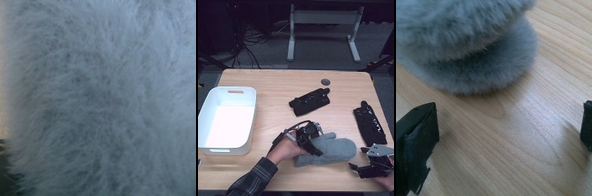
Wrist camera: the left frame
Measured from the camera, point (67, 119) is 6.2 cm away.
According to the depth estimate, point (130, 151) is 6.0 cm from the camera.
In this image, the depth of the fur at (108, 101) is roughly 6.2 cm.
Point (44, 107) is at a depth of 6.5 cm.
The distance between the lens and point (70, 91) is 6.3 cm.
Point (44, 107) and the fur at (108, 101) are 1.6 cm apart.
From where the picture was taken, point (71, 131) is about 6.2 cm away.
